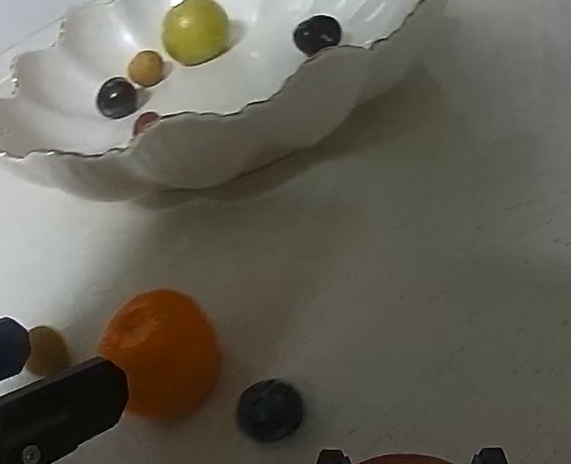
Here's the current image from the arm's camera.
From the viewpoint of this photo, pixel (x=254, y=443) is 0.176 m away.
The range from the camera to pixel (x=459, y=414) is 0.161 m.
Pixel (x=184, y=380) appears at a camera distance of 0.177 m.
